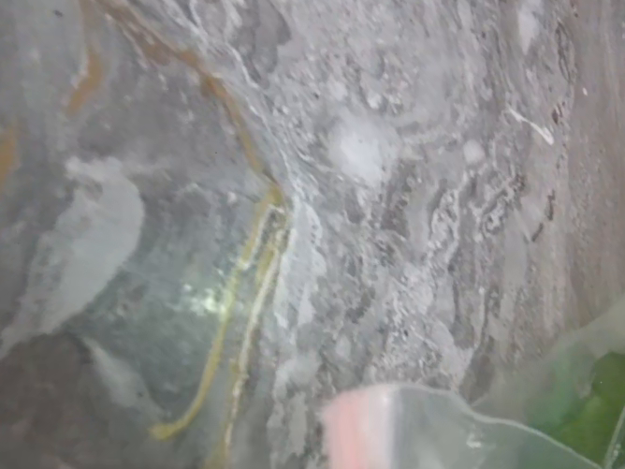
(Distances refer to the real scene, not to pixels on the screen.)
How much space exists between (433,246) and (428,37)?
54mm

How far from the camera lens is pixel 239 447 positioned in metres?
0.107

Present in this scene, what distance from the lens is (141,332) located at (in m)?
0.100

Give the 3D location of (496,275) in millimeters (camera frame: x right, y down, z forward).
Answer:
(52, 12, 175)

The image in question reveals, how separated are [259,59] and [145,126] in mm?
32

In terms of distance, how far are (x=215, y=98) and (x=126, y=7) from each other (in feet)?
0.065

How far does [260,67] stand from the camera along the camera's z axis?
13.1 centimetres

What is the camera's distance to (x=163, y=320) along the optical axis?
104 mm

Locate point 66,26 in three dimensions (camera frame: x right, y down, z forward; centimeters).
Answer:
(-3.8, -2.9, 10.5)

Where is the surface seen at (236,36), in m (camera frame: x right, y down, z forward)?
(-0.014, -0.035, 0.128)

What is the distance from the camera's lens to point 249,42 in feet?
0.427

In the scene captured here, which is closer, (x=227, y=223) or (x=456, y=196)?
(x=227, y=223)

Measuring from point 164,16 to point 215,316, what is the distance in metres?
0.050

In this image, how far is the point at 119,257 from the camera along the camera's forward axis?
0.331ft

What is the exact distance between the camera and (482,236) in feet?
0.572

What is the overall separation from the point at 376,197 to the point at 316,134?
0.020m

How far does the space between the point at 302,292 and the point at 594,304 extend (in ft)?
0.445

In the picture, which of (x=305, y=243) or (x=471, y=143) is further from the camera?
(x=471, y=143)

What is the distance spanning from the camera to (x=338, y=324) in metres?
0.130

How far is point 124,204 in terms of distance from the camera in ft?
0.340
